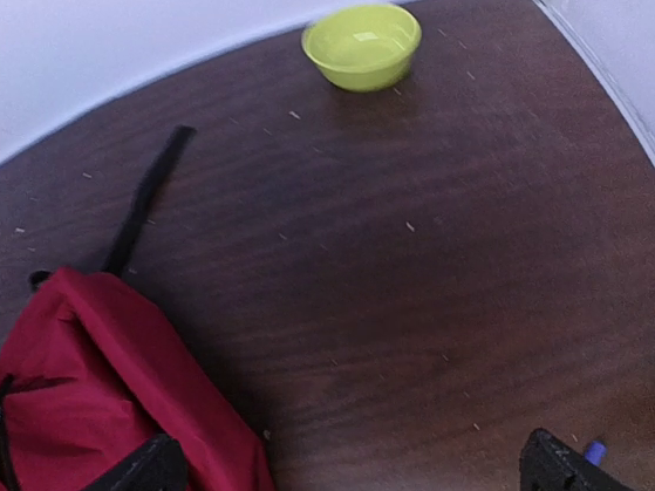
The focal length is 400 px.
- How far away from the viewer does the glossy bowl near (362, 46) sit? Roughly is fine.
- 15 inches
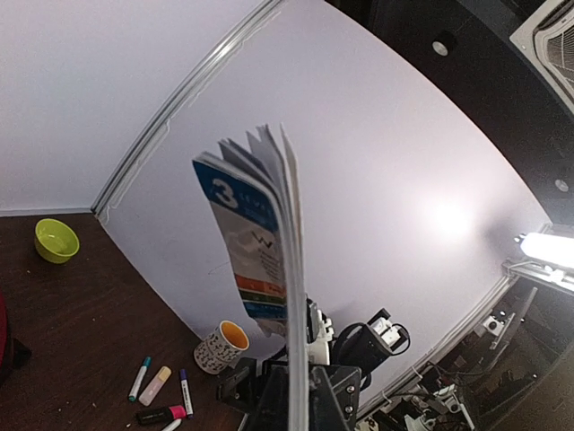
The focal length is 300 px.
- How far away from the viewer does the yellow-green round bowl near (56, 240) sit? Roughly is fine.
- 22 inches
